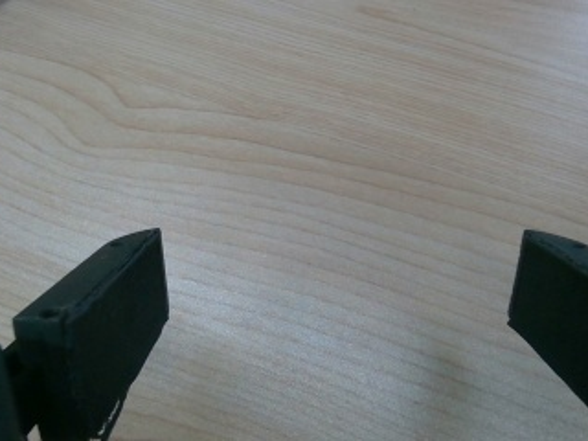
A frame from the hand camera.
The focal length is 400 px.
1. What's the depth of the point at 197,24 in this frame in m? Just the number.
0.204
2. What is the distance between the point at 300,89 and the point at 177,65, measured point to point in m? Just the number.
0.060
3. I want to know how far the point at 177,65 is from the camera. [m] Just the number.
0.188
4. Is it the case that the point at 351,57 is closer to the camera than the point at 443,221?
no
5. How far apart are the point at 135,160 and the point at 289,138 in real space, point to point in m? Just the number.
0.062
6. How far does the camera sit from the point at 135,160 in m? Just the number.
0.159
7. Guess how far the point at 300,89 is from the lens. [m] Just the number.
0.178
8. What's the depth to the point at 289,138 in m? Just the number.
0.164
